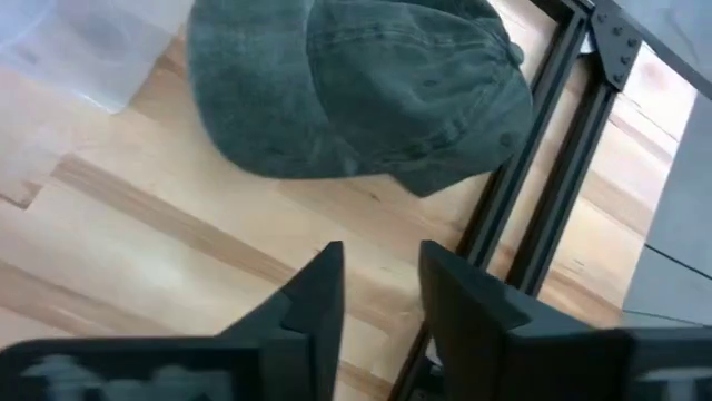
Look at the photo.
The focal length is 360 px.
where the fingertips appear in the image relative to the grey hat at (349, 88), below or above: below
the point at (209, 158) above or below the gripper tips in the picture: above
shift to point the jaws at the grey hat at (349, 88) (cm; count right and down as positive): [-1, -4]
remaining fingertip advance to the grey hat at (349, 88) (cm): 14
